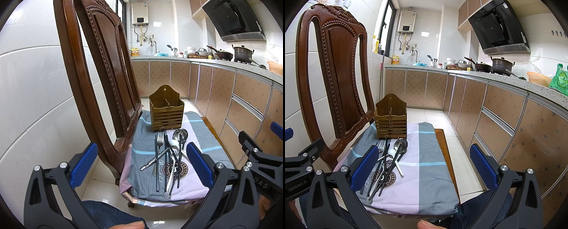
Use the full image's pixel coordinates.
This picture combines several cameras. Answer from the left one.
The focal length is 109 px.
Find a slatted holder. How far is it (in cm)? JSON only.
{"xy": [166, 116], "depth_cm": 42.6}
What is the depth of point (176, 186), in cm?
22.3
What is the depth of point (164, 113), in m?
0.418
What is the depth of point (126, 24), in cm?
177.1
